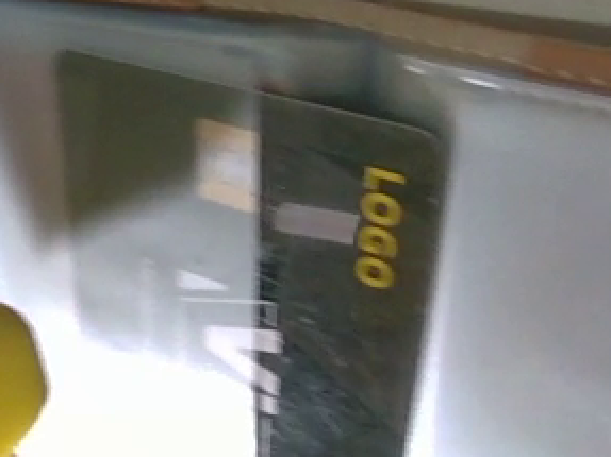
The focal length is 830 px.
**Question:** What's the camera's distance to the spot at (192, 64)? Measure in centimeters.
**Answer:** Looks like 10.1 centimeters.

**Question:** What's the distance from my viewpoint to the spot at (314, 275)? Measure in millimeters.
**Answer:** The depth is 104 millimeters.

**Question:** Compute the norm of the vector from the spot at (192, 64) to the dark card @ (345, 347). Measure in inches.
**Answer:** roughly 1.6 inches

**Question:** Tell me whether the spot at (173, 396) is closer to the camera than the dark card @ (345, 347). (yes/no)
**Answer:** no

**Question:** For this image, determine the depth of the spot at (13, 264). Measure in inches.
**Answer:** 5.6 inches or so.

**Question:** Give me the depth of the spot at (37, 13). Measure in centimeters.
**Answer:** Roughly 11.5 centimeters from the viewpoint.

